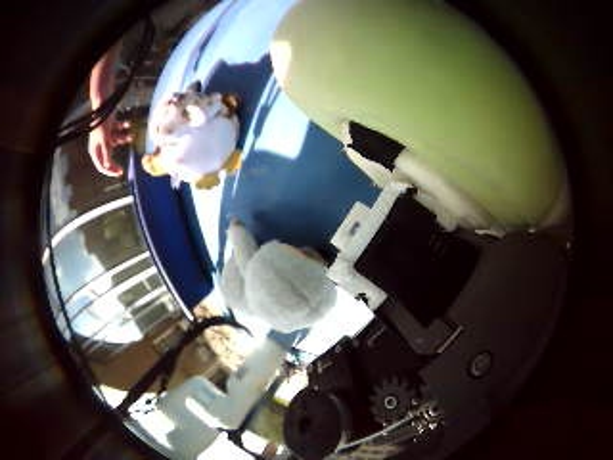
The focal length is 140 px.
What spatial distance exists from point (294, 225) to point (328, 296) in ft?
0.268

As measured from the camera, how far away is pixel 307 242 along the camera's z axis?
0.502ft

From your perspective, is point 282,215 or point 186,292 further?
point 186,292

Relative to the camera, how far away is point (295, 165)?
0.131 metres

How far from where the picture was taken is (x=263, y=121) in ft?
0.420

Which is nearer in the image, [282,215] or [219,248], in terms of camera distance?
[282,215]

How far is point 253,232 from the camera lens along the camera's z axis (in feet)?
0.609

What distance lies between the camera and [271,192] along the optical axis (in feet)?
0.501

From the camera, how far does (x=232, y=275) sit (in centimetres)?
13.6

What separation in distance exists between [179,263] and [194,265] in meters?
0.042

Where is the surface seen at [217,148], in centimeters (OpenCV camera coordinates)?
(-8.7, -7.6, 11.9)

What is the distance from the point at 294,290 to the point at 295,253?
0.028 metres

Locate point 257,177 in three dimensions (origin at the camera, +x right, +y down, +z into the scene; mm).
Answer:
(-54, -54, 153)

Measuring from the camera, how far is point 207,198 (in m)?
0.211

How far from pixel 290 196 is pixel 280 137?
60 mm

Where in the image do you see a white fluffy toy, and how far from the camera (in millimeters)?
[288, 288], 90 millimeters

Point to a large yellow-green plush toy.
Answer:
(431, 96)

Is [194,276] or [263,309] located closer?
[263,309]

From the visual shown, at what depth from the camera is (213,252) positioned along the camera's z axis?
0.260m

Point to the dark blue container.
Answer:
[169,240]
